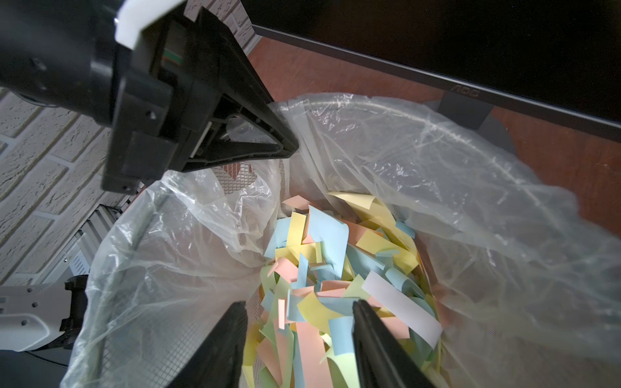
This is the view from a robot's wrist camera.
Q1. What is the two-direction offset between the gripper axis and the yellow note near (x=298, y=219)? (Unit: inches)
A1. left 0.2 inches; down 1.5 inches

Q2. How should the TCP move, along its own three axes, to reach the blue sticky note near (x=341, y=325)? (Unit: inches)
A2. right 1.1 inches; down 2.6 inches; forward 1.5 inches

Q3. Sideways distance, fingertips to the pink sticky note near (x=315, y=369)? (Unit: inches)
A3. right 0.4 inches

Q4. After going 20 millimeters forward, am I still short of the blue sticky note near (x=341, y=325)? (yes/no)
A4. yes

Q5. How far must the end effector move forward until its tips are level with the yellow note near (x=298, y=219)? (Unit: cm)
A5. 12.7 centimeters

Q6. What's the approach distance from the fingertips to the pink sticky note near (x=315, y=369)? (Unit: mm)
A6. 25 millimeters

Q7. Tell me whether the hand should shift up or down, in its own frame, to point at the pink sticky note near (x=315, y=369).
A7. down

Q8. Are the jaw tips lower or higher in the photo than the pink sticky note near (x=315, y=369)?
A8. higher

